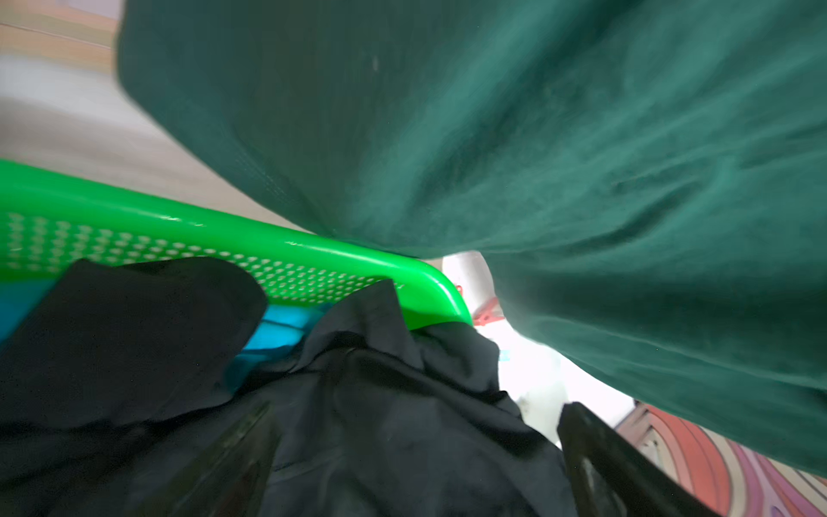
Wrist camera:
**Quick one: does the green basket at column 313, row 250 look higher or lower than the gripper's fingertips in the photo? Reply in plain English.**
In the photo, the green basket at column 313, row 250 appears higher than the gripper's fingertips.

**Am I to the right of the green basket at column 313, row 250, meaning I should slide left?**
yep

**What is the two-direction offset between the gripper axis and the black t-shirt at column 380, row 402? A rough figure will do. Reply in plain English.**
You'd move 2 cm to the left and 7 cm down.

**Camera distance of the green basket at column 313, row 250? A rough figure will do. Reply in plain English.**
I'd say 18 cm.

